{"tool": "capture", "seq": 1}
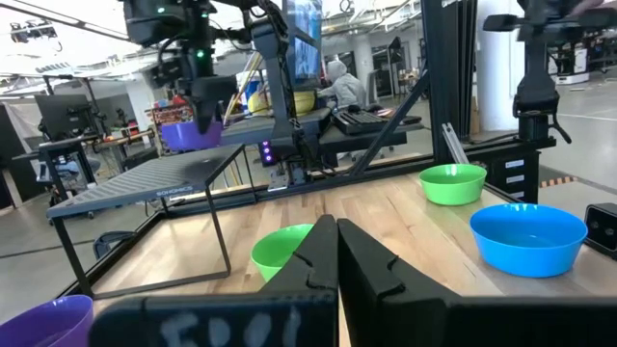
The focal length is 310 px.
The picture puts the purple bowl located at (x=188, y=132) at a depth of 0.56 m.
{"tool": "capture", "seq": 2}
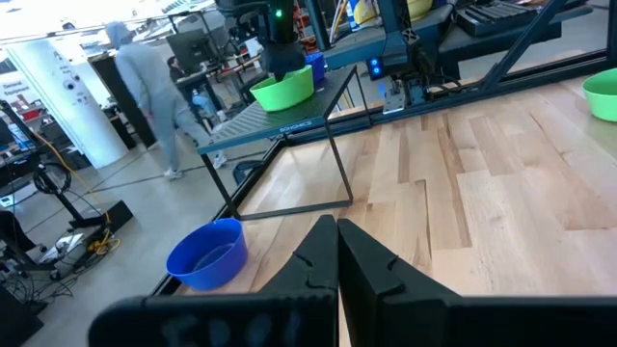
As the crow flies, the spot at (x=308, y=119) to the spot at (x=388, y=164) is 0.19 m.
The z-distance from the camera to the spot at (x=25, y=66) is 4.29 m.
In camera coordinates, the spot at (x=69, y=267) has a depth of 2.61 m.
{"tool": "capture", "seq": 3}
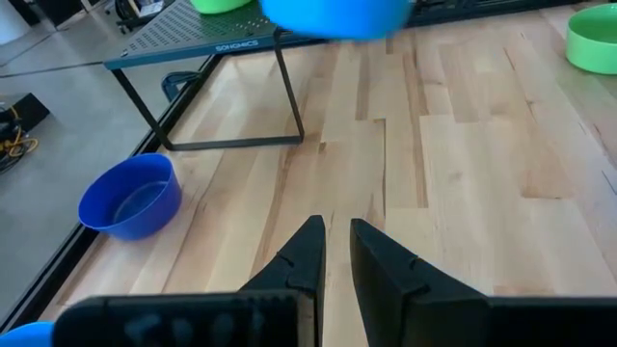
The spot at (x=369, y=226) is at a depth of 0.10 m.
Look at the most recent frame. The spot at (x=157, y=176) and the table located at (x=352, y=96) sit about 0.31 m from each other.
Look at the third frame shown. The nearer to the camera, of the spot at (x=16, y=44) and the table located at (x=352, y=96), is the table located at (x=352, y=96).
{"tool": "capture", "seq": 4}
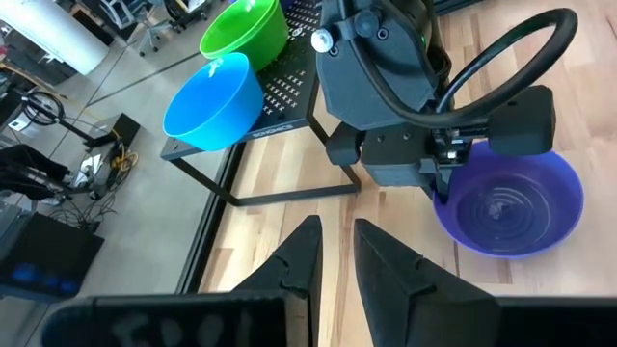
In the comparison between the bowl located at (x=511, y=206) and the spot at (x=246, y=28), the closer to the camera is the bowl located at (x=511, y=206).
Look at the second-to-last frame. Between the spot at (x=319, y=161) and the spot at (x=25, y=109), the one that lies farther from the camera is the spot at (x=25, y=109).
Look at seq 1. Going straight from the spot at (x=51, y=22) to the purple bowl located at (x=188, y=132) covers 4.75 m.
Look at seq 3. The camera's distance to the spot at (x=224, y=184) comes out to 0.41 m.
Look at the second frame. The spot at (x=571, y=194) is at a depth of 0.35 m.
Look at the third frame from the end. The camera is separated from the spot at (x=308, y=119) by 0.43 m.
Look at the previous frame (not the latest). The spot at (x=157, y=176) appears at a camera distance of 0.43 m.
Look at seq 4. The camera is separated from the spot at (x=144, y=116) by 3.37 m.
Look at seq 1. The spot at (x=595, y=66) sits 3.94 m from the camera.
